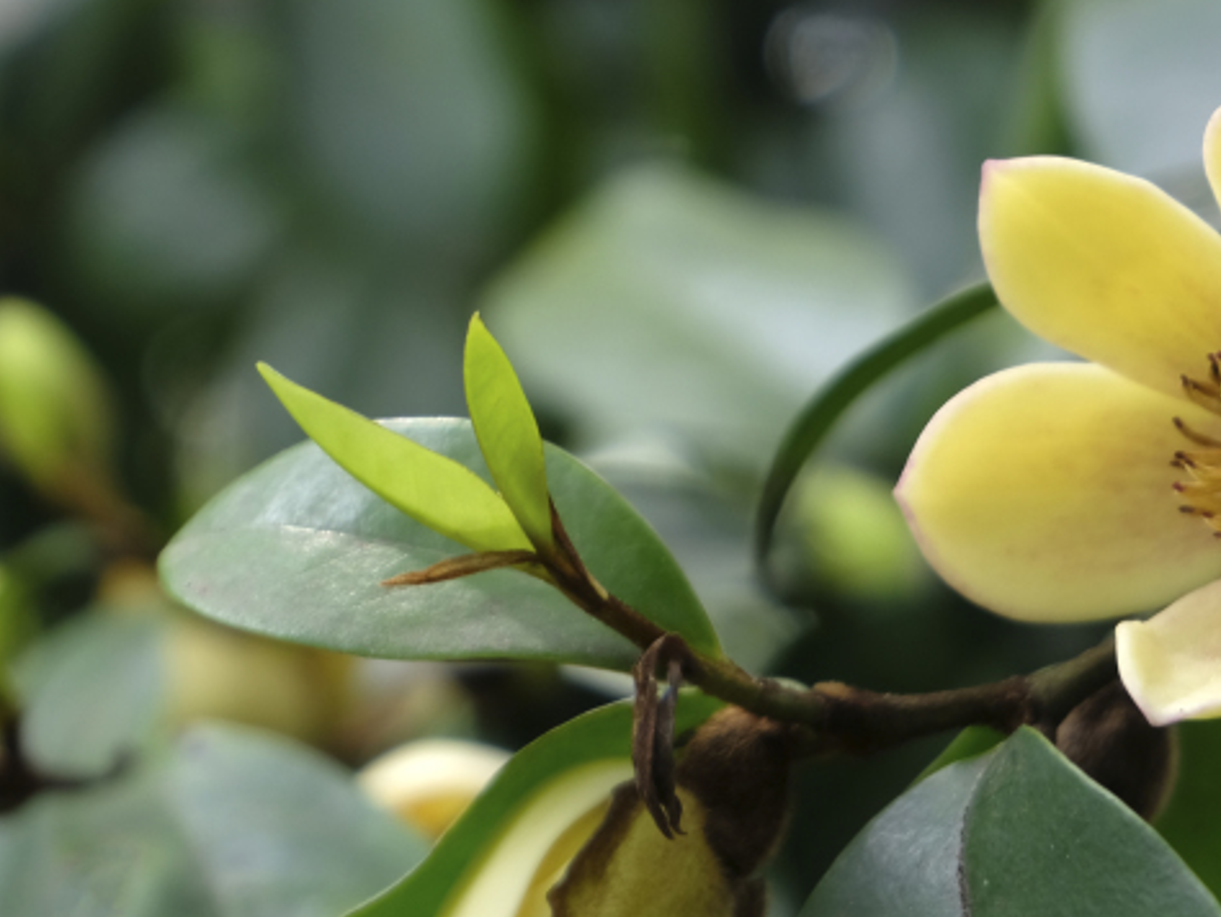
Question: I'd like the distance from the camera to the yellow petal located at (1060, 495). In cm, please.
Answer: ~13.3 centimetres

